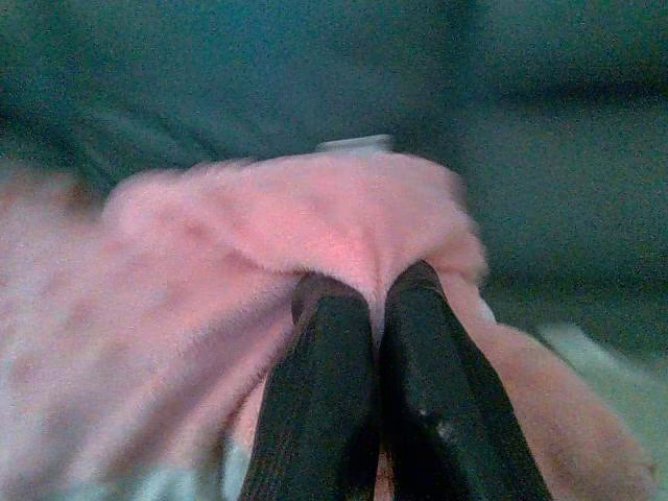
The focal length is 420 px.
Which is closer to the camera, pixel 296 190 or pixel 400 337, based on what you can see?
pixel 400 337

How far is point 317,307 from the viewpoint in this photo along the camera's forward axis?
0.240 ft

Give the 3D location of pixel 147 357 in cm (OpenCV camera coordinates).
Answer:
(-4.6, 2.7, 10.3)

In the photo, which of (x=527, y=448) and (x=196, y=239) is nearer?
(x=527, y=448)

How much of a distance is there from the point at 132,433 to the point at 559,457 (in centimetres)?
9.0

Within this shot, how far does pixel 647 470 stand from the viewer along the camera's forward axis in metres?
0.08

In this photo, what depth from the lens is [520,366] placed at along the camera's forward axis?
3.66 inches

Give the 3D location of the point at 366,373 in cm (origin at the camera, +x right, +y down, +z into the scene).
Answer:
(0.5, 1.9, 6.2)

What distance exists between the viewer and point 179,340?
0.10m

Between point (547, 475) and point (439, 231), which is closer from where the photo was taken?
point (547, 475)

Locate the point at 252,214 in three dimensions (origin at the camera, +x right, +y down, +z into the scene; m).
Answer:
(-0.021, -0.008, 0.107)

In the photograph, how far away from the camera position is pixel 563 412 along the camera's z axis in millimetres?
83

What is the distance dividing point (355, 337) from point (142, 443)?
0.06 meters

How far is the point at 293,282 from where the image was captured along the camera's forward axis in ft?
0.32

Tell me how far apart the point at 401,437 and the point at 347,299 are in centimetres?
2.4

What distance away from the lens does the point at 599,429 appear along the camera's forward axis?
8.0cm

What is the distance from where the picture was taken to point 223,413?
92 mm

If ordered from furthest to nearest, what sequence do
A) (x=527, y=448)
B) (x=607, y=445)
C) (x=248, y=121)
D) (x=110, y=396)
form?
(x=248, y=121), (x=110, y=396), (x=607, y=445), (x=527, y=448)

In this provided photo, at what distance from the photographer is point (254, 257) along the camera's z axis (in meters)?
0.10

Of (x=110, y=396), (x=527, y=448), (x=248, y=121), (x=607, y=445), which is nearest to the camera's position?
(x=527, y=448)

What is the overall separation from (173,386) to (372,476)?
55 mm
